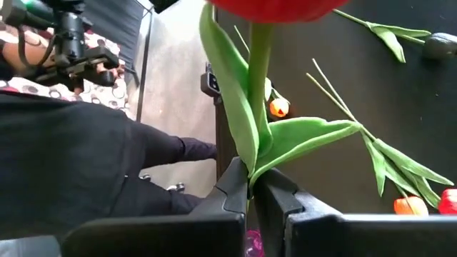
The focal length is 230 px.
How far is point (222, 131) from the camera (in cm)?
54.7
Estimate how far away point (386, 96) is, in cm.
38.0
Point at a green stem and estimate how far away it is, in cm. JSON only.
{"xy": [262, 53], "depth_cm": 8.2}
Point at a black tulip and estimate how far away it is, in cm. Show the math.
Location: (440, 46)
Endpoints: (439, 33), (439, 59)
Size in the image = 59 − 33 = 26 px
Real size ≈ 3.8 cm
Depth = focal length × real size / size in the image = 230 × 3.8 / 26 = 33.6 cm
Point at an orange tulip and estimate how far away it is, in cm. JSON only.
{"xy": [418, 209], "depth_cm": 30.2}
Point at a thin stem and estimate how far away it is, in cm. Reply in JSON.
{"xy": [351, 17], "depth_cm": 44.9}
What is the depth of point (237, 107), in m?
0.094
